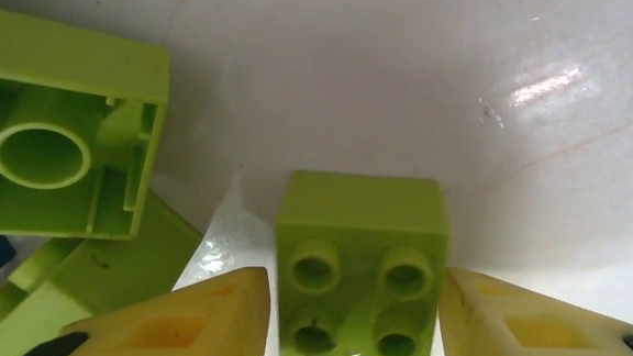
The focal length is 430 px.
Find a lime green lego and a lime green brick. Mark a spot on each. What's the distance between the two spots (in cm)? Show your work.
Lime green lego: at (363, 240), depth ≈ 7.6 cm
Lime green brick: at (71, 280), depth ≈ 7.4 cm
Difference across the image ≈ 5.1 cm
Depth difference = 7.6 - 7.4 = 0.2 cm
Distance = sqrt(difference across the image^2 + depth difference^2) = sqrt(5.1^2 + 0.2^2) = 5.1 cm
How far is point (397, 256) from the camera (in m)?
0.075
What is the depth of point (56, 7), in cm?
8.3
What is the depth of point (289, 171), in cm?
9.4
